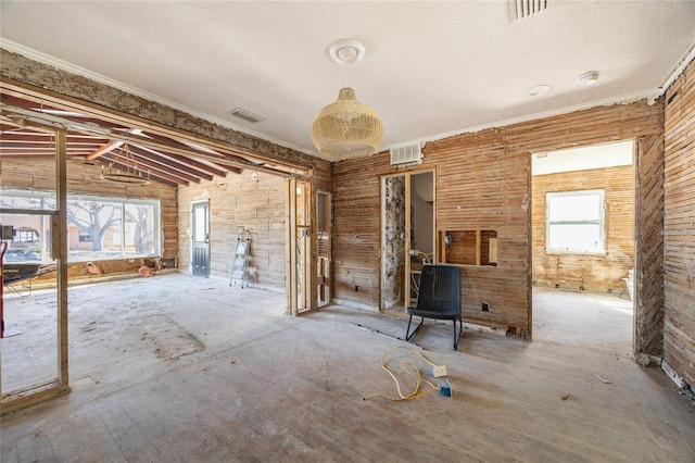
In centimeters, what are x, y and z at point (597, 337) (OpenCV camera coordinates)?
(318, 134, 348)

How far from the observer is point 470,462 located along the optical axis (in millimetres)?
1607

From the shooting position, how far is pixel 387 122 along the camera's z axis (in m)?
3.51

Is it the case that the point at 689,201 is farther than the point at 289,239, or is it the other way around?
the point at 289,239

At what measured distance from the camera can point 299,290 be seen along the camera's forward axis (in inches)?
223

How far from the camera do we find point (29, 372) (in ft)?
8.48

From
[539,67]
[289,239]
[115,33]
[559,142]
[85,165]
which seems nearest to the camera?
[115,33]

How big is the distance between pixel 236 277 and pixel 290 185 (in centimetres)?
382

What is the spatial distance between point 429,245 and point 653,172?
321 centimetres

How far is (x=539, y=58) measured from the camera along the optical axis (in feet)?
7.22

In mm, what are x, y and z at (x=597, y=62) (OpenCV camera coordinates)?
(2069, -1396, 2266)

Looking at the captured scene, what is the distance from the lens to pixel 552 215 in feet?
21.3

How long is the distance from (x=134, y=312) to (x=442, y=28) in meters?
5.70

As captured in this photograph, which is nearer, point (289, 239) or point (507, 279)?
point (507, 279)

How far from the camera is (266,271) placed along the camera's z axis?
6.71 m

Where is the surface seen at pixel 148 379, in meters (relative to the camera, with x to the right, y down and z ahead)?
(-1.82, 1.35, 2.50)

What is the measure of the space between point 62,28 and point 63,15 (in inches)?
6.8

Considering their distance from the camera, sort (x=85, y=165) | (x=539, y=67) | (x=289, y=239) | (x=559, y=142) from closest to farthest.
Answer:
(x=539, y=67)
(x=559, y=142)
(x=289, y=239)
(x=85, y=165)

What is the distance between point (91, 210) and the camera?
8.04 meters

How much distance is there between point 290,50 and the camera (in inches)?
82.3

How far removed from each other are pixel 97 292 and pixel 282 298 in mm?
4201

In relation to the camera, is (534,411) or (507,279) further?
(507,279)

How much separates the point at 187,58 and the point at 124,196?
7.78 metres
